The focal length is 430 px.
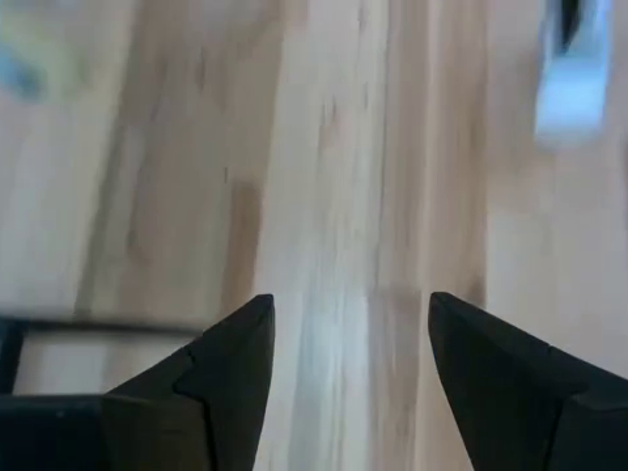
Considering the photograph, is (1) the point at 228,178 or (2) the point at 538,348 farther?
(1) the point at 228,178

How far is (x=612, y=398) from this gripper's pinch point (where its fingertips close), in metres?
0.06

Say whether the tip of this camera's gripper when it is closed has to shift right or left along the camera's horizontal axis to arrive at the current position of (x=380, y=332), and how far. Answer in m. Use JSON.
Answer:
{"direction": "right", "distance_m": 0.039}

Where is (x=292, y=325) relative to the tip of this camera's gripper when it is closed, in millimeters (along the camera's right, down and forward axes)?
(-26, 49, 217)

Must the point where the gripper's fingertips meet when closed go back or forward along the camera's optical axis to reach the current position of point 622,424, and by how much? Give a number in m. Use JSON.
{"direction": "back", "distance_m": 0.062}

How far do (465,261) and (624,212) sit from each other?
10.8 centimetres

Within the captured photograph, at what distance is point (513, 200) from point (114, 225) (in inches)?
13.51

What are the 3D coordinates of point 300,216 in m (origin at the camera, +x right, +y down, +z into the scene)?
(-0.011, -0.015, 0.347)

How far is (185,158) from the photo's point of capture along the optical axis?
1.285 ft

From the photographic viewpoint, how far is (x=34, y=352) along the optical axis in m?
0.39

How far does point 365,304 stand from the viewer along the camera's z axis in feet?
1.03

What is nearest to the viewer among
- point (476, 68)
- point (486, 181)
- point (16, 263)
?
point (16, 263)

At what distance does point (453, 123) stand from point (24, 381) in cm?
43.8

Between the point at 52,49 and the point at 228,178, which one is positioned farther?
the point at 228,178

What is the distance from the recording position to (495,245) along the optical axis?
0.986 ft

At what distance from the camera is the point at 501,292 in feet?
0.96

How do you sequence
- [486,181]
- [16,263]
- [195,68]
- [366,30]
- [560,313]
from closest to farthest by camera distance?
[16,263], [560,313], [486,181], [366,30], [195,68]

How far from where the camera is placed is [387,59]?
1.180 ft

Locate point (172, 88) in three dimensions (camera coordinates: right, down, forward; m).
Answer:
(-0.140, -0.145, 0.416)

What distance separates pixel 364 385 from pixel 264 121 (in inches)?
9.30

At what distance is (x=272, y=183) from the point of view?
360mm

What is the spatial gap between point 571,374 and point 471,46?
0.34 metres

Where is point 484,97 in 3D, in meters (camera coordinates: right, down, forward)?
(0.132, -0.107, 0.329)

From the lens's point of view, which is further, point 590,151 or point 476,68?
point 476,68

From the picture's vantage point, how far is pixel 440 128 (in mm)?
332

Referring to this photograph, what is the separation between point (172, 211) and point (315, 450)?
0.23 meters

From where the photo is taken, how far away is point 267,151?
370 millimetres
